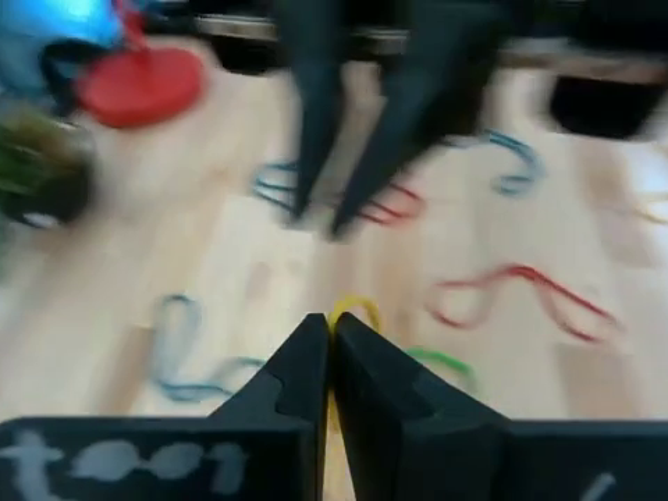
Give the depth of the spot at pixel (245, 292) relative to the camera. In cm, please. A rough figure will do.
34 cm or so.
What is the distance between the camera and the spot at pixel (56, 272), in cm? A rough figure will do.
About 36 cm from the camera.
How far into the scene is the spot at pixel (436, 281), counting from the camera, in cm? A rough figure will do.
About 35 cm from the camera.
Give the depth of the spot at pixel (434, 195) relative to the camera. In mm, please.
Depth: 414 mm.
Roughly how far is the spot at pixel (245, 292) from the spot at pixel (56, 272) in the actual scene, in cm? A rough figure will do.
Roughly 17 cm.
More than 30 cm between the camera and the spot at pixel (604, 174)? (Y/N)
Y.
